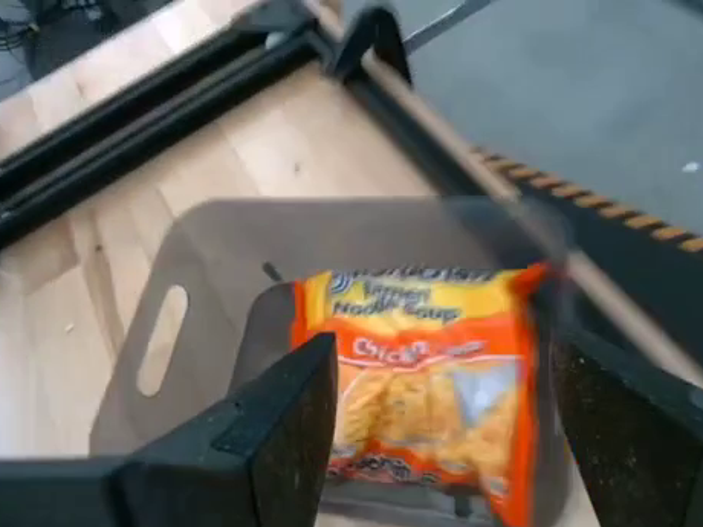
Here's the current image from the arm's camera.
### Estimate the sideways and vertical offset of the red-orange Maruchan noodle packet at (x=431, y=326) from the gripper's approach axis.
right 6 millimetres, down 40 millimetres

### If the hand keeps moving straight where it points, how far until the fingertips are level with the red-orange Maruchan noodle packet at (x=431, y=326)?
98 millimetres

